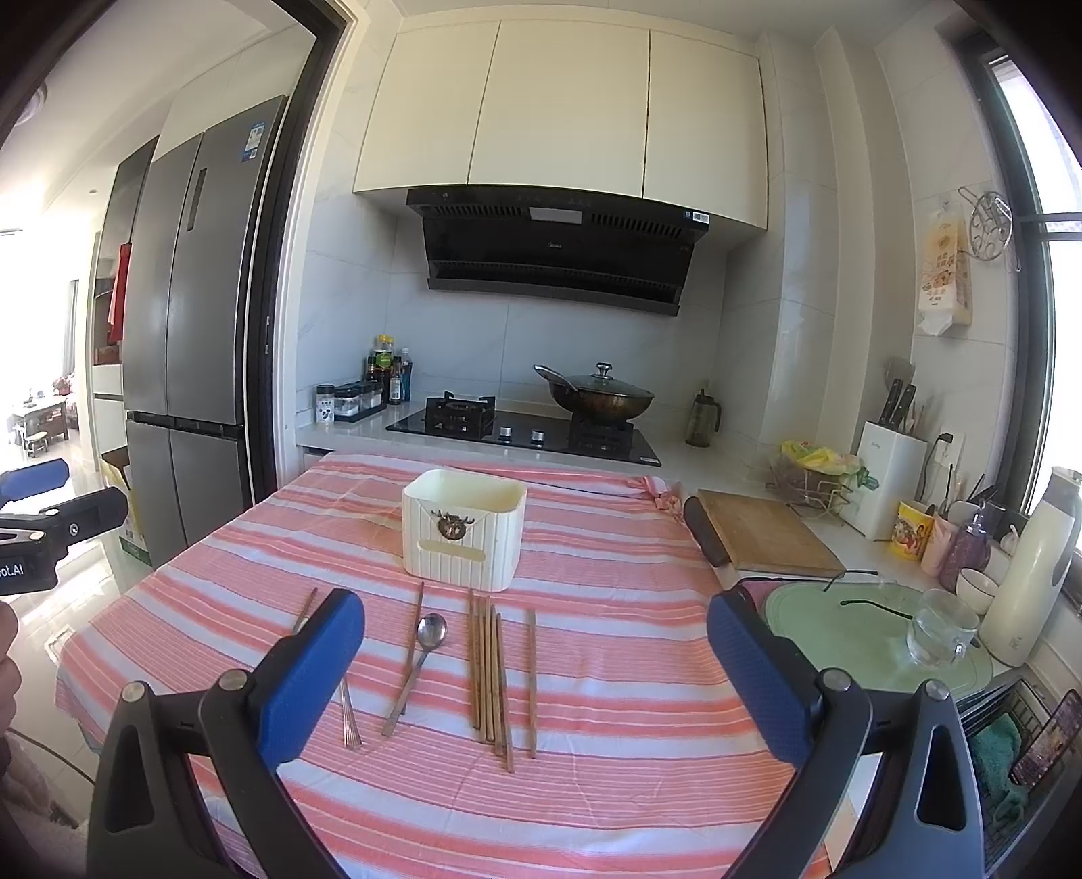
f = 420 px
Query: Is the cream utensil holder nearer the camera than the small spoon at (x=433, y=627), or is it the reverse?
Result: small spoon
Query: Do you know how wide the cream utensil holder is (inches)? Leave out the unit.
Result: 6.4
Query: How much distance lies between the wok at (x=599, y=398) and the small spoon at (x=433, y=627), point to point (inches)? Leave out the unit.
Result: 31.5
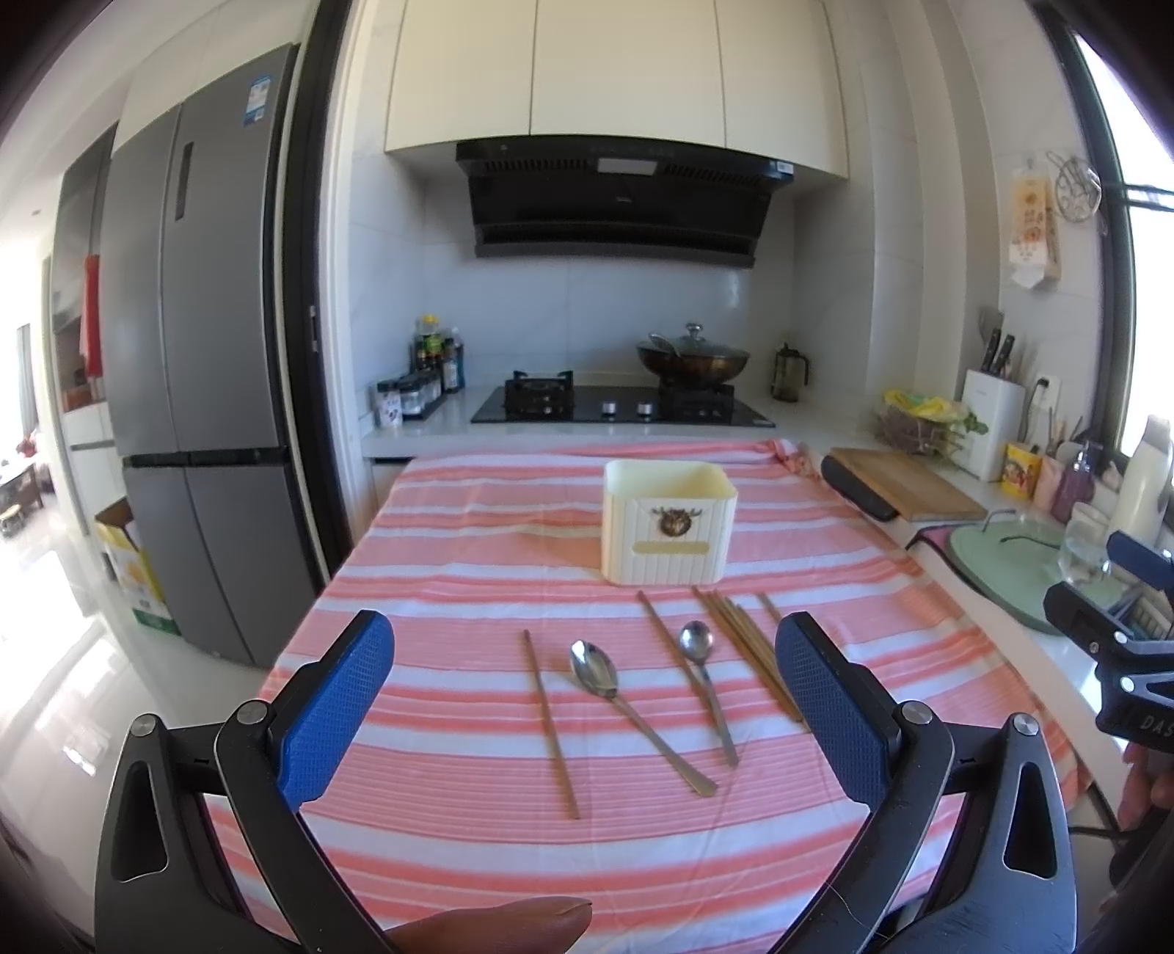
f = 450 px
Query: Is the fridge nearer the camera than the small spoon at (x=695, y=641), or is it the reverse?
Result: small spoon
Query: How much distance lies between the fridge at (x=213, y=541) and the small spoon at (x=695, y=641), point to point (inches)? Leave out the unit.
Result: 51.1
